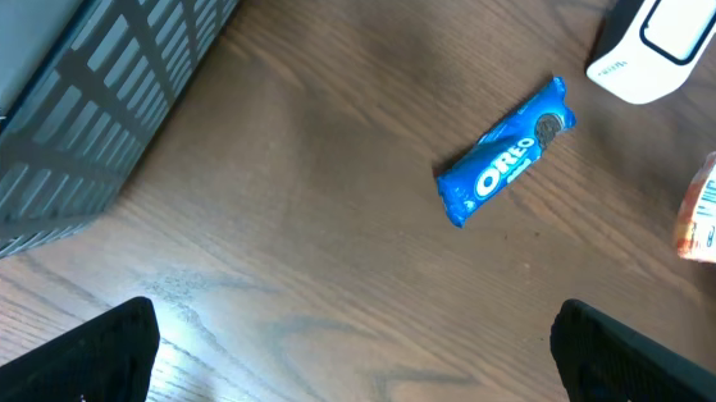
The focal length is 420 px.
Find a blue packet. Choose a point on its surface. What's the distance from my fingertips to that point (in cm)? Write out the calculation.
Where the fingertips would meet: pixel (348, 322), depth ≈ 9.5 cm
Blue packet: pixel (510, 147), depth ≈ 41.3 cm
Ahead = object depth − fingertip depth = 41.3 − 9.5 = 31.8 cm
Right of the fingertips ≈ 15.8 cm
Down from the fingertips ≈ -6.1 cm
Straight-line distance = √(ahead² + right² + down²) = √(31.8² + 15.8² + (-6.1)²) = 36.0 cm
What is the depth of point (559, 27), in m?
0.493
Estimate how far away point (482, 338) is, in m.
0.421
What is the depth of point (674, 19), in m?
0.432
